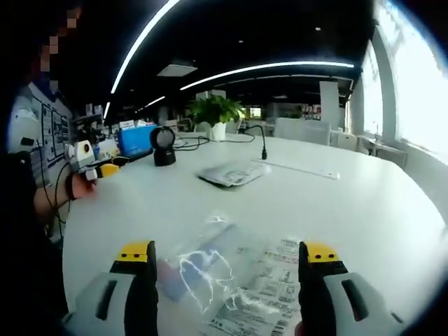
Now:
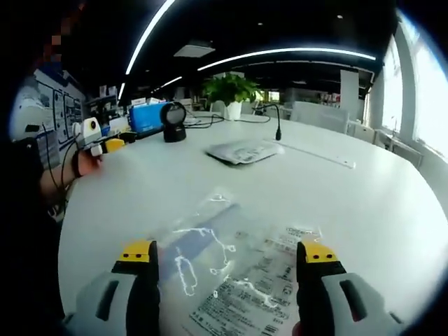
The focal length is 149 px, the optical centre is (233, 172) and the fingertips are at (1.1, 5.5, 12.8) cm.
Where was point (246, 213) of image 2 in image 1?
[244, 231]
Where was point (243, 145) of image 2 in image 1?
[232, 168]
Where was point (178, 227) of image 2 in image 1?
[180, 252]
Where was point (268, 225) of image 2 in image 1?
[265, 239]
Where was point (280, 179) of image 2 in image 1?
[270, 197]
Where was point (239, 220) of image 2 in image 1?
[239, 238]
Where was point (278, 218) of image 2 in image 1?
[272, 233]
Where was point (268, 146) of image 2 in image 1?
[256, 167]
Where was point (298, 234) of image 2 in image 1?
[292, 245]
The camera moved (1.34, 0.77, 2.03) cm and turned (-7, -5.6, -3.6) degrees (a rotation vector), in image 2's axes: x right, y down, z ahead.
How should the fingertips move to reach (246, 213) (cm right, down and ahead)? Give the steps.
In image 1: (244, 231)
Lens distortion: small
Corrected for the turn = (244, 231) rotated by (7, 5.6, 3.6) degrees = (255, 212)
Shift in x = 255 - 246 = 9 px, too small to triangulate
Depth ~ 17.8 cm
Right of the camera ~ 1.7 cm
Down from the camera ~ 5.1 cm
Offset = (right, down, depth) - fingertips = (1.7, 5.1, 17.8) - (1.1, 5.5, 12.8) = (0.6, -0.4, 5.0) cm
If I closed now, would that point be between the fingertips? no
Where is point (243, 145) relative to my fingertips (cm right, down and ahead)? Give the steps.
In image 1: (232, 168)
Lens distortion: small
Corrected for the turn = (232, 168) rotated by (7, 5.6, 3.6) degrees = (248, 150)
Shift in x = 248 - 243 = 5 px, too small to triangulate
Depth ~ 35.7 cm
Right of the camera = (x - centre x) * depth / focal length = (243 - 233) * 35.7 / 149 = 2.4 cm
Down from the camera = (y - centre y) * depth / focal length = (145 - 172) * 35.7 / 149 = -6.5 cm
Offset = (right, down, depth) - fingertips = (2.4, -6.5, 35.7) - (1.1, 5.5, 12.8) = (1.3, -12.0, 22.9) cm
If I closed now, would that point be between the fingertips? no
